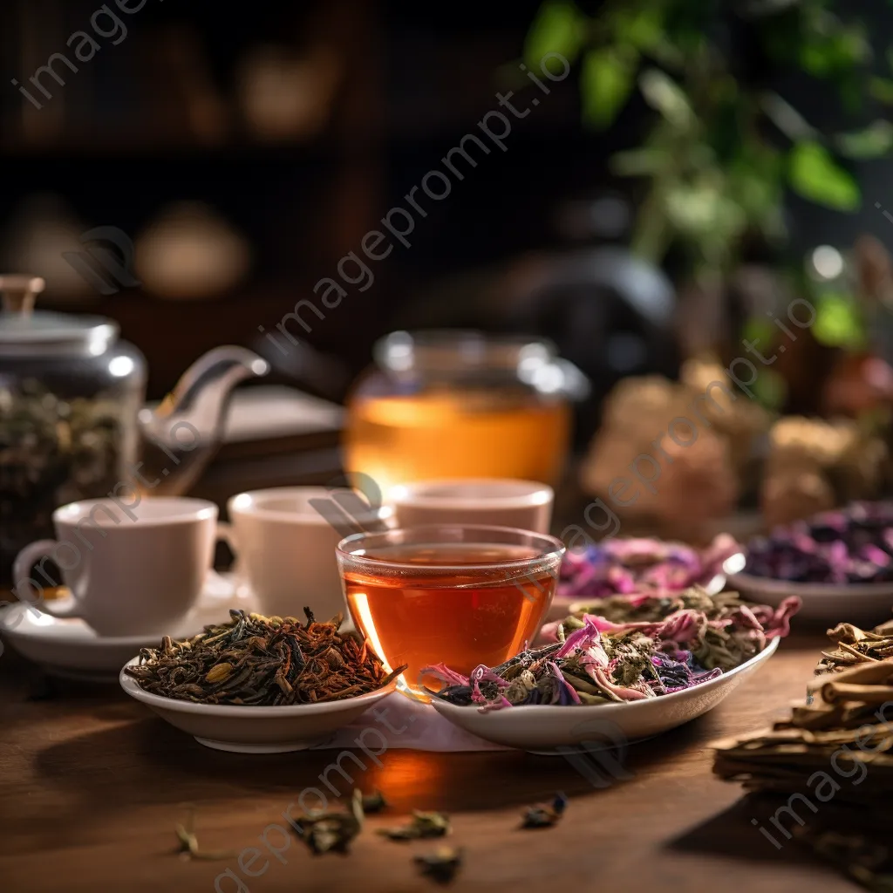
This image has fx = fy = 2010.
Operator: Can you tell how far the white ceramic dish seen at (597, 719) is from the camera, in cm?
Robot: 72.1 cm
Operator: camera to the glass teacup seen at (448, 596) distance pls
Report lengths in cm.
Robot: 76.6 cm
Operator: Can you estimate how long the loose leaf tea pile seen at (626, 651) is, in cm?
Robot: 14.2 cm
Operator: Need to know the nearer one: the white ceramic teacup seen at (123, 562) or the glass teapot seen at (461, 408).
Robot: the white ceramic teacup
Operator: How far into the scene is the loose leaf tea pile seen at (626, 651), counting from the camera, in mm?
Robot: 764 mm
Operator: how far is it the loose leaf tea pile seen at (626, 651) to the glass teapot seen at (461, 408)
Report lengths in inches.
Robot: 16.2 in
